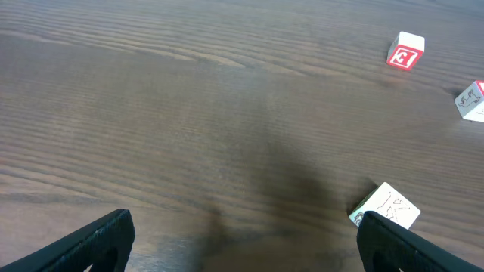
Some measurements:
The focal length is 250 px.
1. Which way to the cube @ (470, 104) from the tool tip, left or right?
Right.
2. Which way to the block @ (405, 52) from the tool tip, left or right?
Right.
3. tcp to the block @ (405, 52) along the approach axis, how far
~23.7 centimetres.
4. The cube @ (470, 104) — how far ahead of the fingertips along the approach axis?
~17.7 centimetres.
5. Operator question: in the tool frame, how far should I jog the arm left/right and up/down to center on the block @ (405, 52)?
Right: 19.5 centimetres, up: 3.4 centimetres.
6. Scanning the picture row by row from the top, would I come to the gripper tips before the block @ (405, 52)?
No.
